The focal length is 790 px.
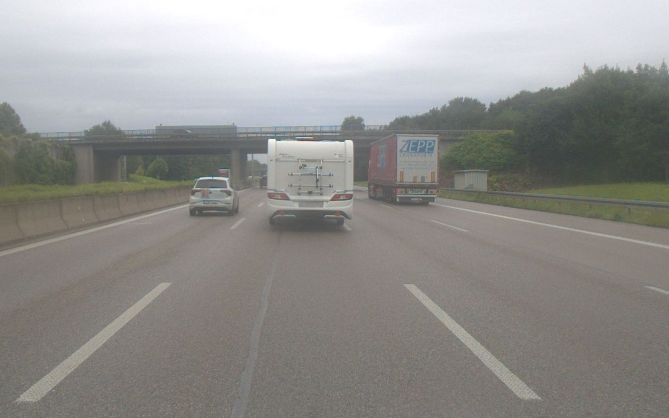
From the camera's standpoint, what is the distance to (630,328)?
27.2ft

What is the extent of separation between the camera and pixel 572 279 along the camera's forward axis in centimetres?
1249

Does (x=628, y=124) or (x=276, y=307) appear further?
(x=628, y=124)

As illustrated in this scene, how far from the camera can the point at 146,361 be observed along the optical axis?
656cm

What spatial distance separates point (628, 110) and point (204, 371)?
2942 inches

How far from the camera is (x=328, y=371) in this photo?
6429 mm

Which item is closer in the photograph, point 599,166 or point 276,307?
point 276,307

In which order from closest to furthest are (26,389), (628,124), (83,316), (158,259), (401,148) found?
(26,389), (83,316), (158,259), (401,148), (628,124)

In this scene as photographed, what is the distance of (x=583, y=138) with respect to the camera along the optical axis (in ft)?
249

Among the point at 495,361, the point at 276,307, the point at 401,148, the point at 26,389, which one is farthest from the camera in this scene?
the point at 401,148

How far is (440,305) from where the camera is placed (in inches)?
380

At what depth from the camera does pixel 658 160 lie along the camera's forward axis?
229ft

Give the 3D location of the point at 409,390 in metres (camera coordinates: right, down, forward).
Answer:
(0.54, 1.24, 5.77)

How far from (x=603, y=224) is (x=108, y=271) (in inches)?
777

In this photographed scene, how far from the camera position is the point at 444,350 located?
7170mm

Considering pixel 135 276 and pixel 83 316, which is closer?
pixel 83 316

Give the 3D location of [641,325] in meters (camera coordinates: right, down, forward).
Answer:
(3.21, 1.16, 8.42)

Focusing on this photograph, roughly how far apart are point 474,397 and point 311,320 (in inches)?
125

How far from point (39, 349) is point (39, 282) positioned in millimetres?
4505

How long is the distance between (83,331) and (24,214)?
11.6 m

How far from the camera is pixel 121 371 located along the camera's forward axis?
6.19m

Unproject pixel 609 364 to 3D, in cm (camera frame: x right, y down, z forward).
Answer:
(231, 125, 679)

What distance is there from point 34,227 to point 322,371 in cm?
1441
